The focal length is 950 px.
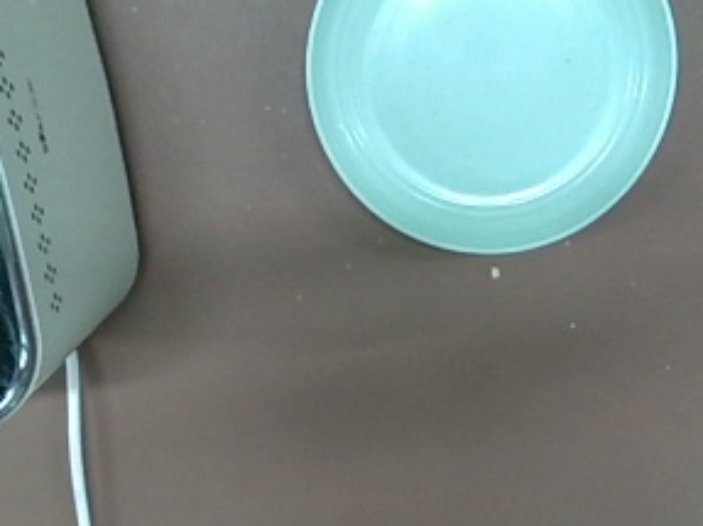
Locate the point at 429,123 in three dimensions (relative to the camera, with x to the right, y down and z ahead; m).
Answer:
(0.045, -0.078, 0.533)

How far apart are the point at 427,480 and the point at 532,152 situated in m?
0.217

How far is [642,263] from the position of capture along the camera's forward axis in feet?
1.812

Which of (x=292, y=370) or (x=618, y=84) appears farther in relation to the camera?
(x=292, y=370)

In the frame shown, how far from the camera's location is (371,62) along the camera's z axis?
52.5 cm

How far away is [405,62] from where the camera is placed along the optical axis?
0.525 meters

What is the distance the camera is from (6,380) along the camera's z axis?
40.1 centimetres

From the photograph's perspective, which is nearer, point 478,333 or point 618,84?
point 618,84

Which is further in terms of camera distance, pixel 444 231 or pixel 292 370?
pixel 292 370

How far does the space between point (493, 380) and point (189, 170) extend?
22.0 cm

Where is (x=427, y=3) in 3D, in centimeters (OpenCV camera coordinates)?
(4.2, -14.0, 51.6)

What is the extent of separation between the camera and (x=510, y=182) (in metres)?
0.537

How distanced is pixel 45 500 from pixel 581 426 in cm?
34.2

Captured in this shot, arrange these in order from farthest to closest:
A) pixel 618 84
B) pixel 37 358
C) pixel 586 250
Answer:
pixel 586 250, pixel 618 84, pixel 37 358

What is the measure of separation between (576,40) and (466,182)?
9.9cm

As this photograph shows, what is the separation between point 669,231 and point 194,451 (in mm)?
321

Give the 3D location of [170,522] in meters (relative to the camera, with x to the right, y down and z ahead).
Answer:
(-0.115, 0.167, 0.614)

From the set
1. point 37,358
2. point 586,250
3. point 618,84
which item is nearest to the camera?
point 37,358

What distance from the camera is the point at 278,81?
0.538 meters

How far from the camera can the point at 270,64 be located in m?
0.536

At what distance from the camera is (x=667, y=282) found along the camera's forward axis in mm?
554

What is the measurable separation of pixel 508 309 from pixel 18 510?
336 millimetres

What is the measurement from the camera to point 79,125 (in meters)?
0.477
